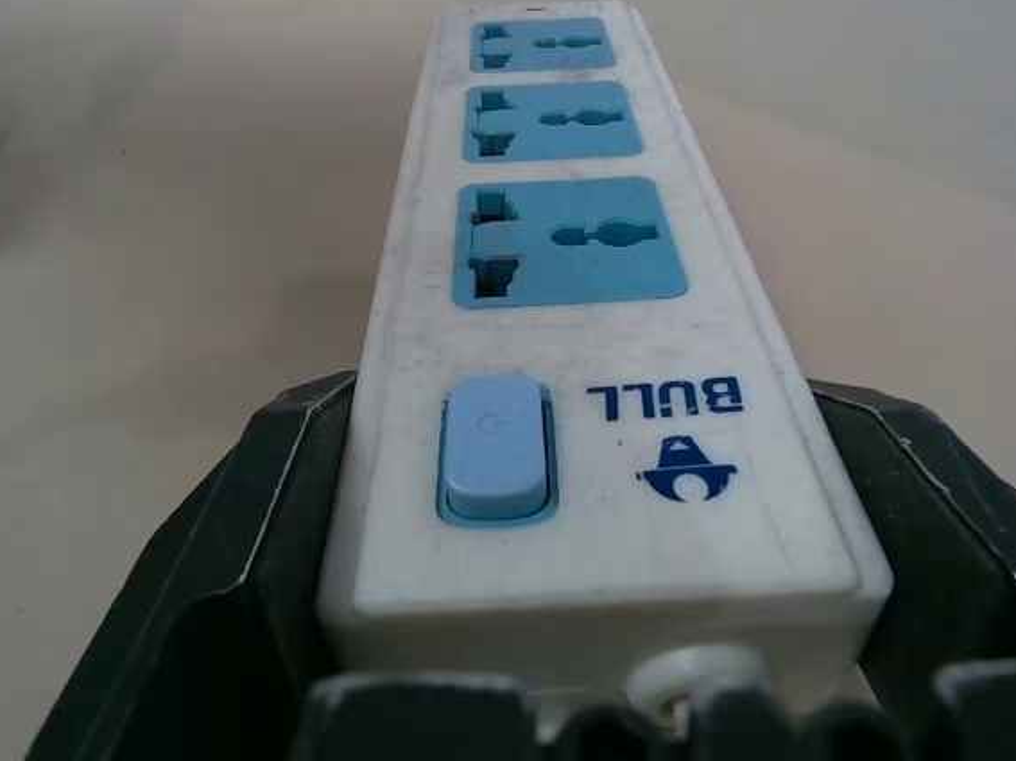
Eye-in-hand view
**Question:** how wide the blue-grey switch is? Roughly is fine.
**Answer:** 10 millimetres

